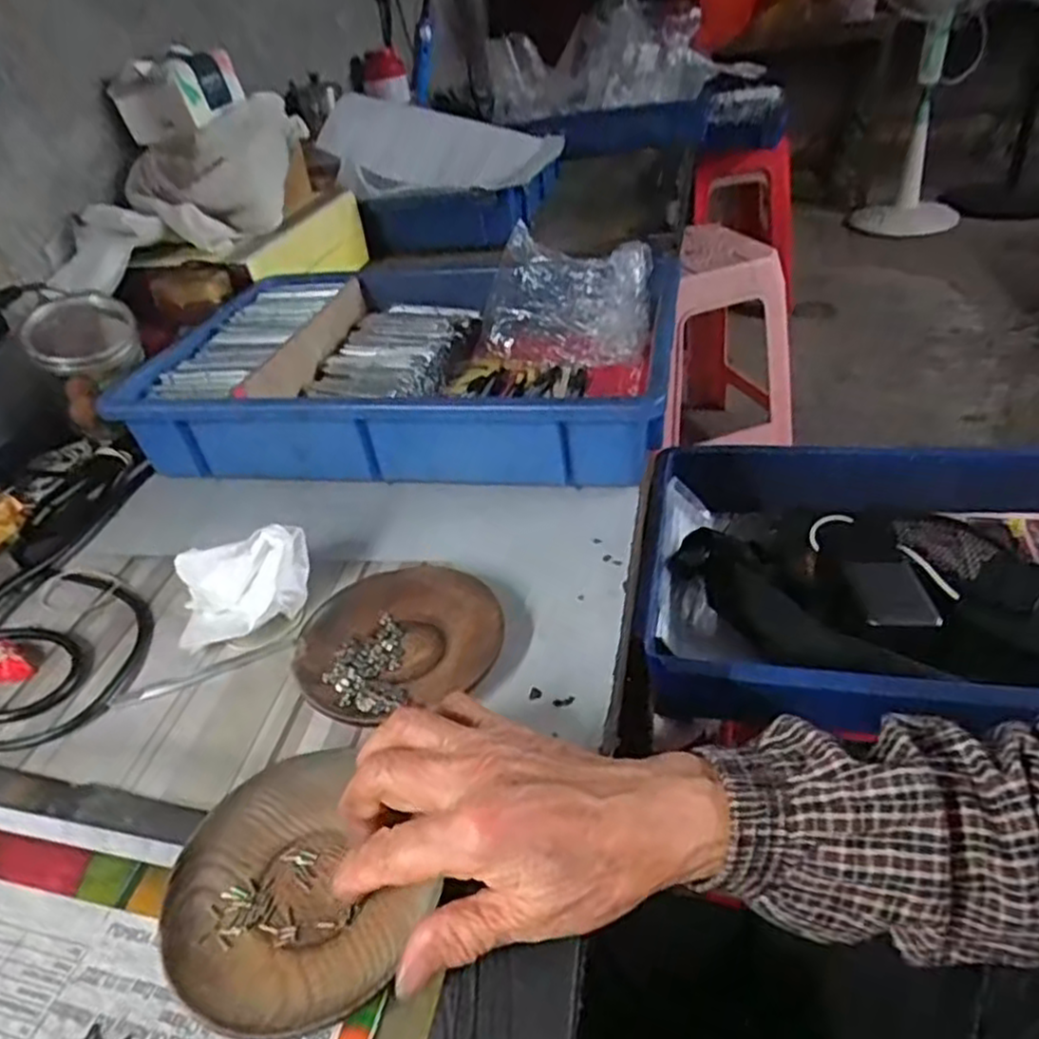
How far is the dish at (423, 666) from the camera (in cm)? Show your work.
Edge pixels: (295, 677), (501, 605)
Physical span ≈ 12.6 cm
Span in the image = sqrt((501 - 295)^2 + (677 - 605)^2) = 218 px
Focal length ≈ 730 px
Distance from the camera = focal length * physical span / span in the image = 730 * 12.6 / 218 = 42.2 cm
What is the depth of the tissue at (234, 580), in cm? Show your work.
Edge pixels: (180, 647), (303, 530)
Physical span ≈ 10.5 cm
Span in the image = sqrt((303 - 180)^2 + (647 - 530)^2) = 170 px
Distance from the camera = focal length * physical span / span in the image = 730 * 10.5 / 170 = 45.1 cm
